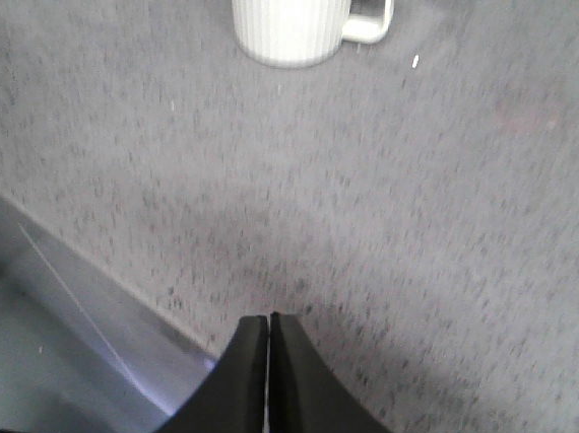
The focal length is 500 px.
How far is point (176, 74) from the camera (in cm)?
32.6
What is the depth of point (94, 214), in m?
0.267
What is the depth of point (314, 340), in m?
0.228
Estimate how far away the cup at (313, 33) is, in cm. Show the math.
Real size ≈ 9.9 cm
Endpoints: (236, 33), (386, 33)
Apparent size = 386 − 236 = 150 px
Distance = focal length × real size / apparent size = 500 × 9.9 / 150 = 33.0 cm
